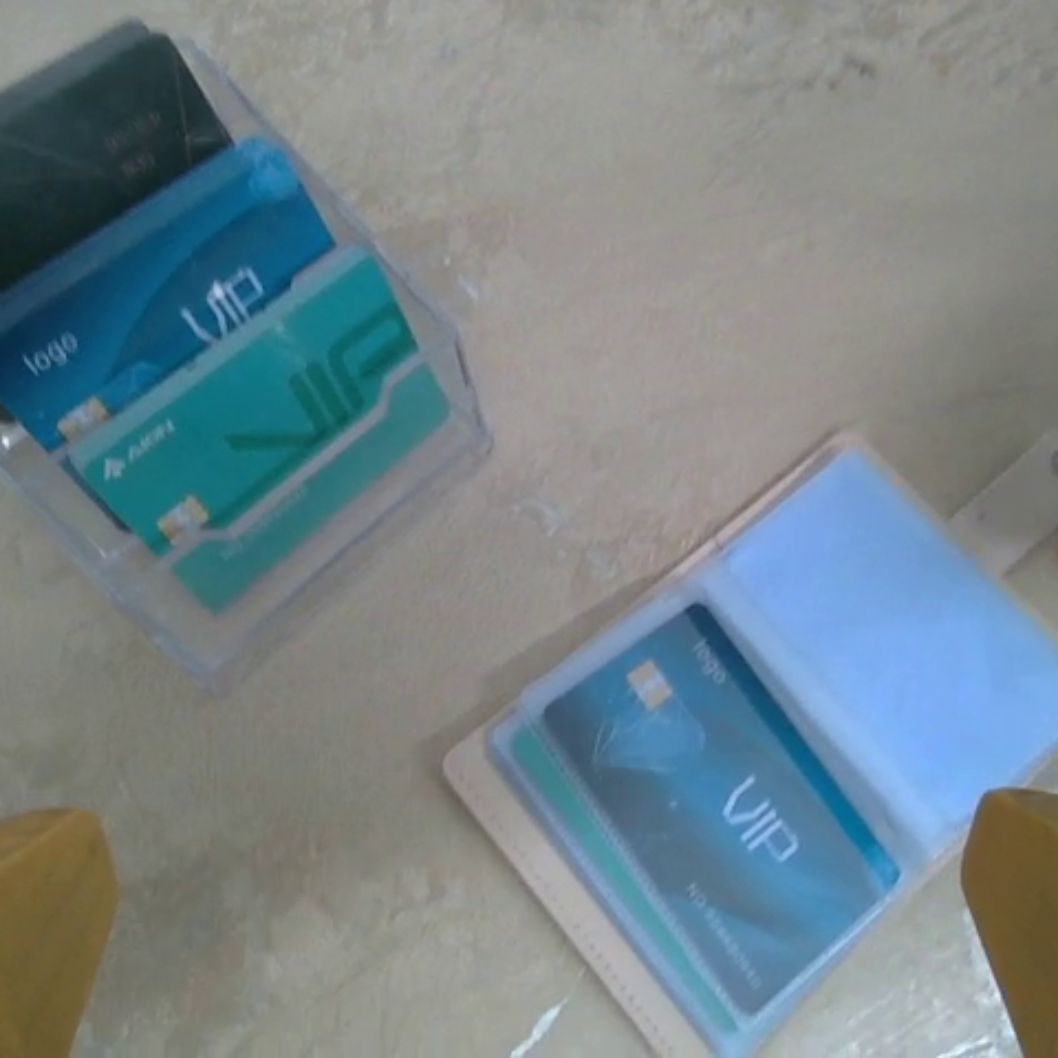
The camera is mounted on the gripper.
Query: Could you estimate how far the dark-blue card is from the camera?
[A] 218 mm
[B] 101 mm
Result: [A]
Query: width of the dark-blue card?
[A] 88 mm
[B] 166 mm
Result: [A]
